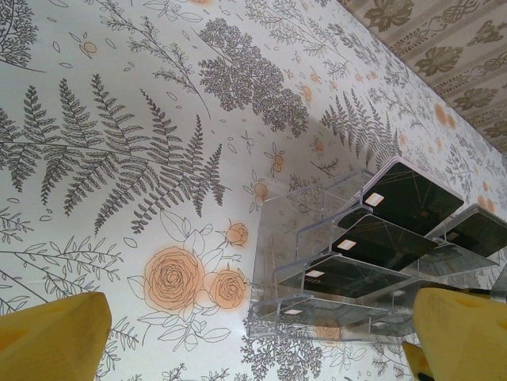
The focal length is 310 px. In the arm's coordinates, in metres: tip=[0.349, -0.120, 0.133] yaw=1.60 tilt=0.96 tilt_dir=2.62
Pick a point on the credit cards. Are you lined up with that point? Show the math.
Credit cards: pixel (412, 198)
Where the gripper would land if lowered vertically: (142, 300)
Gap right in the picture ~ 0.134 m
Gap up in the picture ~ 0.059 m
Picture right, in the arm's axes = (cos(yaw), sin(yaw)) = (cos(1.60), sin(1.60)) = (-0.029, 1.000)
Picture up, in the arm's axes = (-sin(yaw), cos(yaw)) = (-1.000, -0.029)
Move = gap right * picture right + gap up * picture up = 0.134 * (-0.029, 1.000) + 0.059 * (-1.000, -0.029) = (-0.063, 0.132) m
New position = tip + move = (0.349, -0.120) + (-0.063, 0.132) = (0.286, 0.012) m
Length of the move = sqrt((-0.063)**2 + 0.132**2) = 0.146 m
Lined up (within 0.02 m)? 0.146 >= 0.02, so no
